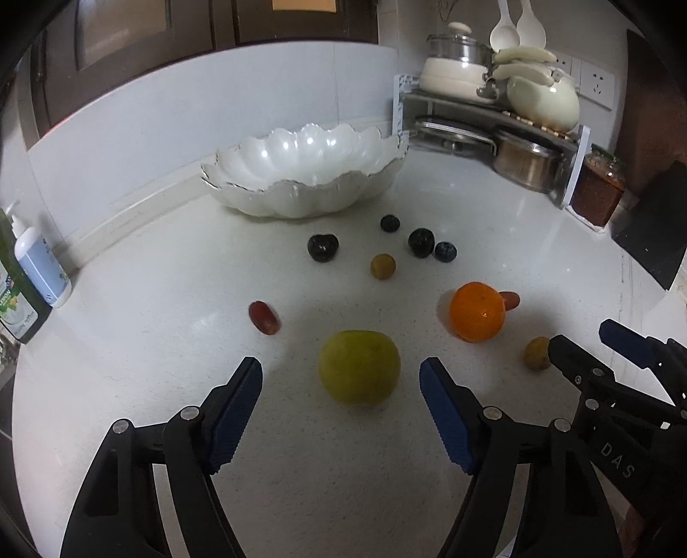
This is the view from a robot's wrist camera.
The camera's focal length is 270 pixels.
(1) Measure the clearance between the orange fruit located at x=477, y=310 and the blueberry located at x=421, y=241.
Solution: About 7.2 centimetres.
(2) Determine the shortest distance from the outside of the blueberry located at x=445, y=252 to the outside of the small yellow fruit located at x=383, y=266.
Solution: About 5.0 centimetres.
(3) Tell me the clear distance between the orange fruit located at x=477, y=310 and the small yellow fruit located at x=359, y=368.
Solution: About 5.8 centimetres.
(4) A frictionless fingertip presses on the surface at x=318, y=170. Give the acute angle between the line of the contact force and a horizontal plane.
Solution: About 84 degrees.
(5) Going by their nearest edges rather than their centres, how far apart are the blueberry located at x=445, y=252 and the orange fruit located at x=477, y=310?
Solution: About 6.5 centimetres.
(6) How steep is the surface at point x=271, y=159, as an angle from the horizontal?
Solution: About 47 degrees.
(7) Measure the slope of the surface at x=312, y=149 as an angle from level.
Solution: About 49 degrees.
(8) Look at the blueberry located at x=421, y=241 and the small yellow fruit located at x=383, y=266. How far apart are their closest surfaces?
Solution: About 3.2 centimetres.
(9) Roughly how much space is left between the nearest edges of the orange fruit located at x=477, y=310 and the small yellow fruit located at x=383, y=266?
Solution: About 6.2 centimetres.
